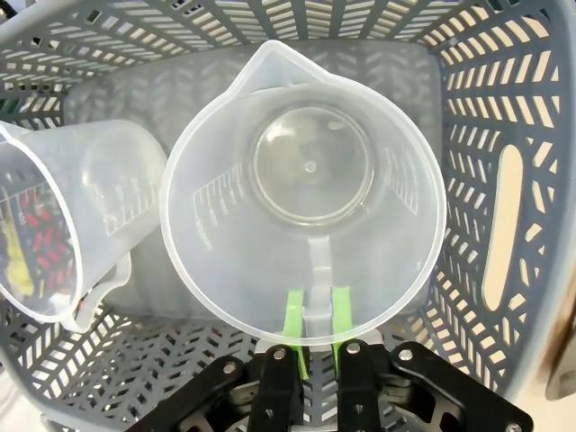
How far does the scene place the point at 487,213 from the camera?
0.489ft

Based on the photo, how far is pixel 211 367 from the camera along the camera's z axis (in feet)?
0.321

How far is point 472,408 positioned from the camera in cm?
6.9

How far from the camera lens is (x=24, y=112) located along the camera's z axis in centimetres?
16.1

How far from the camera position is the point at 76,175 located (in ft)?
0.389

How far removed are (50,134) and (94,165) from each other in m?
0.028

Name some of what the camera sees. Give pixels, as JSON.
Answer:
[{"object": "clear measuring beaker", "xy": [306, 172]}]

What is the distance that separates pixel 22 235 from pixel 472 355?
27.4 centimetres

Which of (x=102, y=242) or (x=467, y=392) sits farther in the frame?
(x=102, y=242)

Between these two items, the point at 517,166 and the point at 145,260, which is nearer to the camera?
the point at 517,166

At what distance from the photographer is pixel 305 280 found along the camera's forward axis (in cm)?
15.4

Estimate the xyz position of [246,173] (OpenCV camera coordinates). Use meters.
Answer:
(-0.026, -0.028, 0.189)

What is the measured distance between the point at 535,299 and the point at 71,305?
0.204 meters

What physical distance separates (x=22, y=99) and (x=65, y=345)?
18.5 centimetres

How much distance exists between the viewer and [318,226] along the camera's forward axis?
0.209m

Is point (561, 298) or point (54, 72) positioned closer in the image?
point (561, 298)

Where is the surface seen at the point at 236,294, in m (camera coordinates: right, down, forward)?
(-0.021, 0.029, 0.125)

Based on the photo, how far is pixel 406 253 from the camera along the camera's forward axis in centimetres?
12.1
